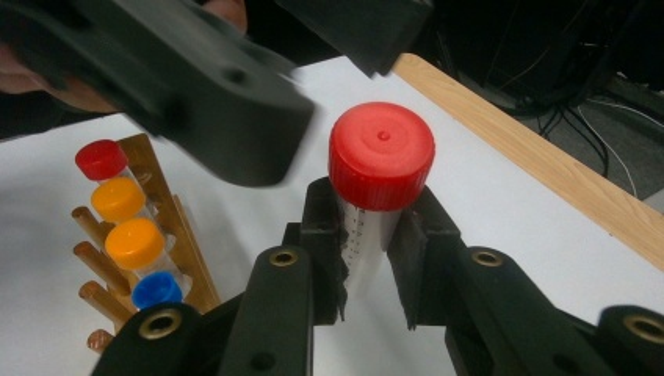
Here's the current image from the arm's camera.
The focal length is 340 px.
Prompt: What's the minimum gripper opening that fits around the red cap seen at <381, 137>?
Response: 1.6 centimeters

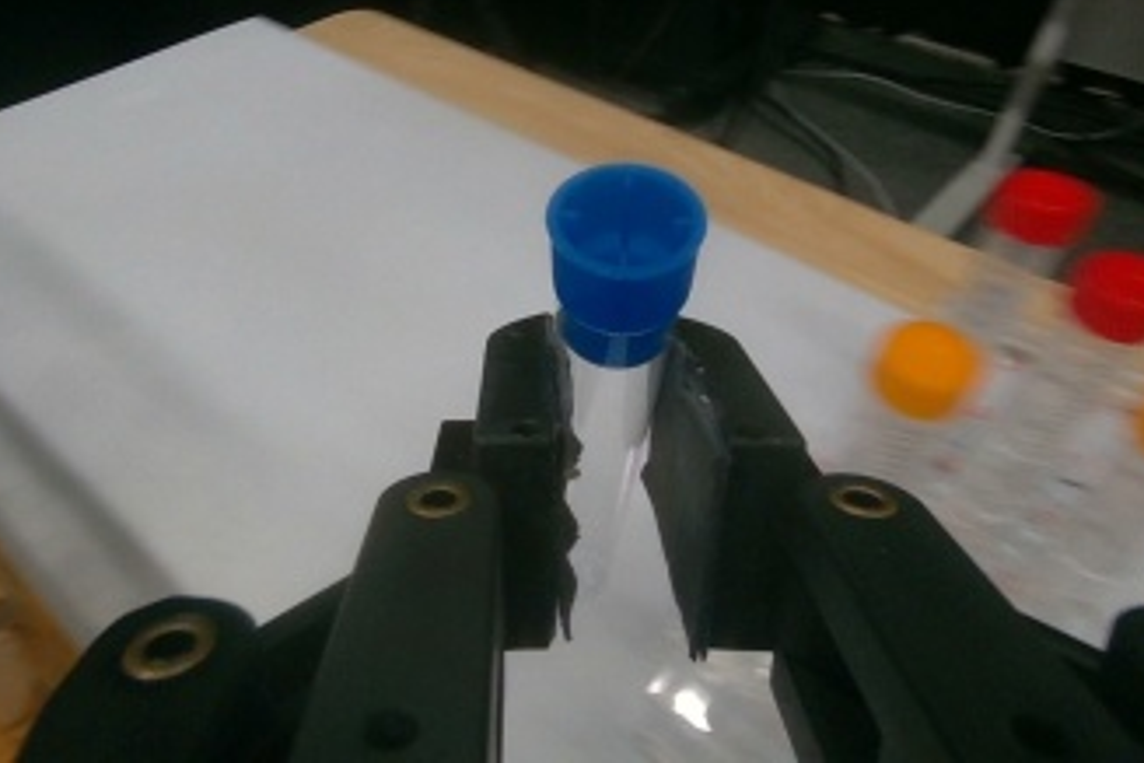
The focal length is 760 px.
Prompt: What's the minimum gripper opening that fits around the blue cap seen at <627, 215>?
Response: 1.2 centimeters

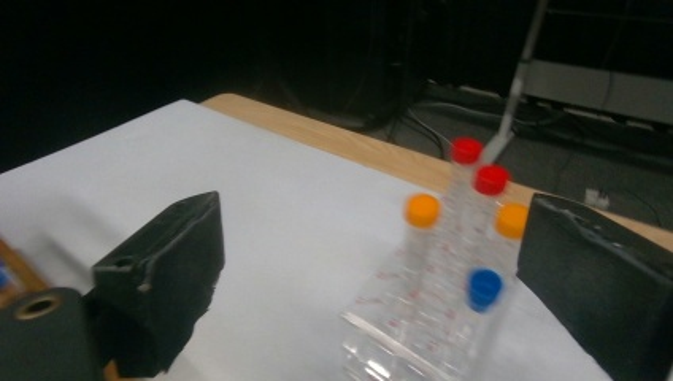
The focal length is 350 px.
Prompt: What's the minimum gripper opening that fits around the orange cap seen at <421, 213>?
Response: 1.9 centimeters

